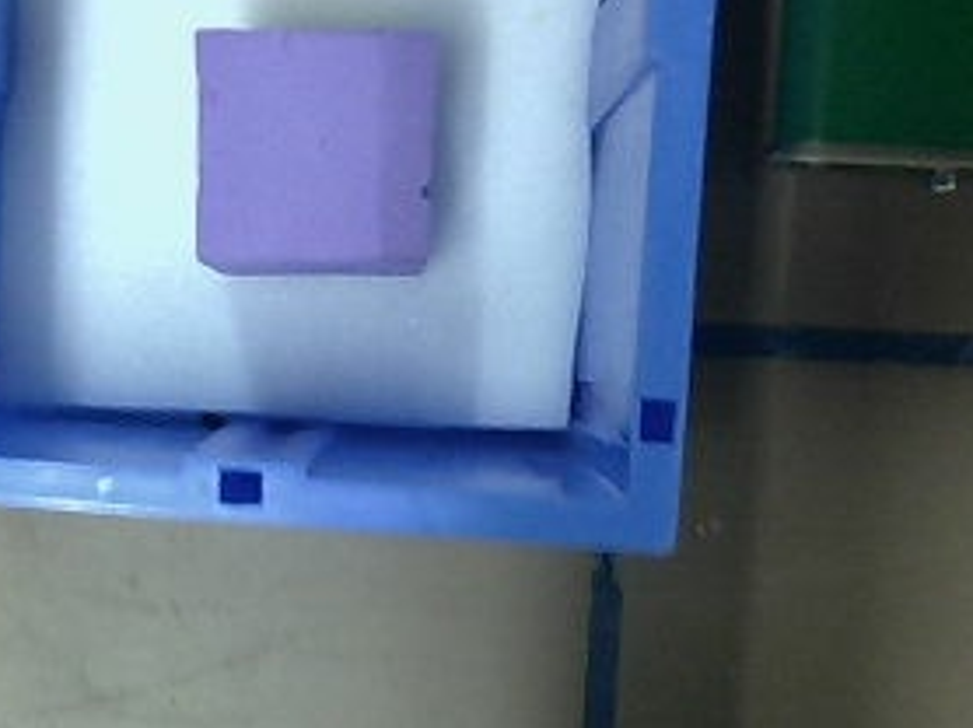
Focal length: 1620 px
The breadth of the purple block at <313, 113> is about 0.067 meters.
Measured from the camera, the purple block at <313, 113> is 0.461 meters away.
